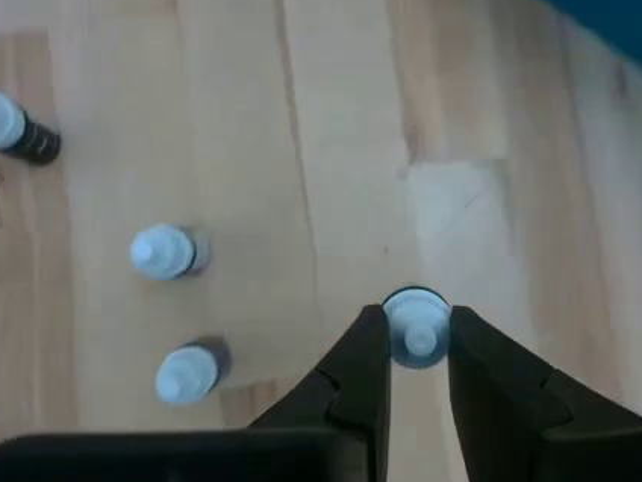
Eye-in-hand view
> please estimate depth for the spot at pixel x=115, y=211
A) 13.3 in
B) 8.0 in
B) 8.0 in
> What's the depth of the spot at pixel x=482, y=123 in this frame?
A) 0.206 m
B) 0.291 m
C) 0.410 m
A) 0.206 m
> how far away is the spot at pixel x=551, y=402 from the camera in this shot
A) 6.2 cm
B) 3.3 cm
A) 6.2 cm
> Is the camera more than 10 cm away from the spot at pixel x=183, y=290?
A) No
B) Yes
B) Yes
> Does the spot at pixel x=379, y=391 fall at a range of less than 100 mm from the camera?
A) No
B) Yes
B) Yes
